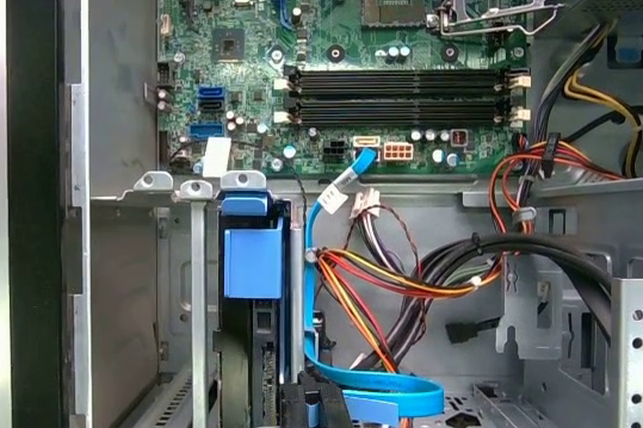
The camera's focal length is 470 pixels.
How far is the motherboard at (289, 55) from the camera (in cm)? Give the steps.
True size ≈ 24.4 cm
Opposite edges: (159, 55), (527, 55)
Size in pixels = 527 − 159 = 368 px
Depth = focal length × true size / size in pixels = 470 × 24.4 / 368 = 31.2 cm
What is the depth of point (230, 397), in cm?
18.5
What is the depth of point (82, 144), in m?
0.170
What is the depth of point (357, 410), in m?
0.193
